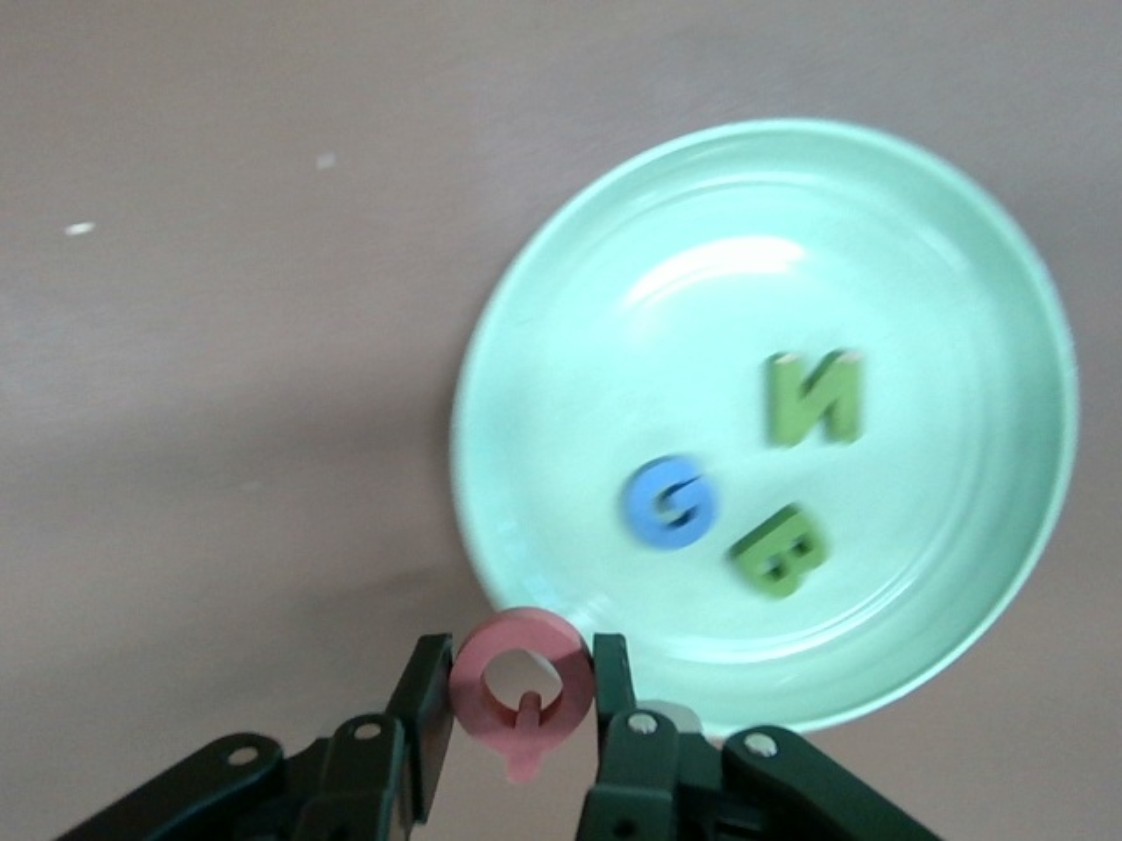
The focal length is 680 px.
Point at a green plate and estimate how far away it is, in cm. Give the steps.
Location: (789, 307)
Edge pixels: (520, 255), (1025, 578)
Span in pixels = √((1025 − 520)² + (578 − 255)²) = 599 px
Actual span ≈ 19.5 cm
Distance from the camera = focal length × actual span ÷ span in pixels = 680 × 19.5 ÷ 599 = 22.1 cm
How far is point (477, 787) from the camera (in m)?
0.254
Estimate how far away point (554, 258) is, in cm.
20.6
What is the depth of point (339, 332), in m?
0.224
